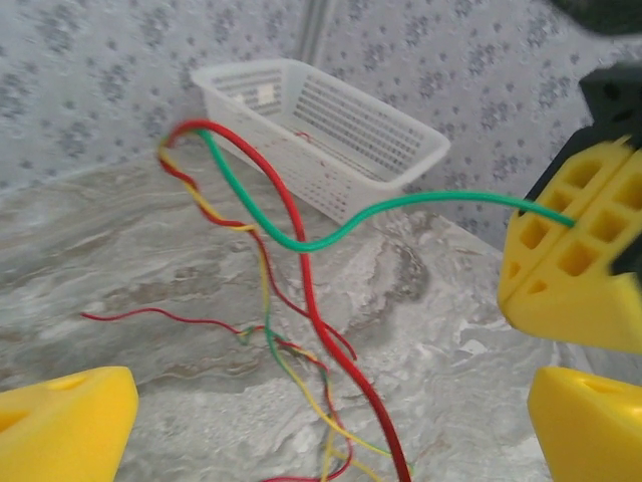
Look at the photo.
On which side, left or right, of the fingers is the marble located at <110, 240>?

left

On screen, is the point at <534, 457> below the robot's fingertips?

yes

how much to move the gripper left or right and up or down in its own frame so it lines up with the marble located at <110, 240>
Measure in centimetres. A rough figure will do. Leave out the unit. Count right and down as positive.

(-24, 11)

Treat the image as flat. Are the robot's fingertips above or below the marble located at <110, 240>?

below

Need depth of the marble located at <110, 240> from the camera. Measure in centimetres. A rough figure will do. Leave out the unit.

43

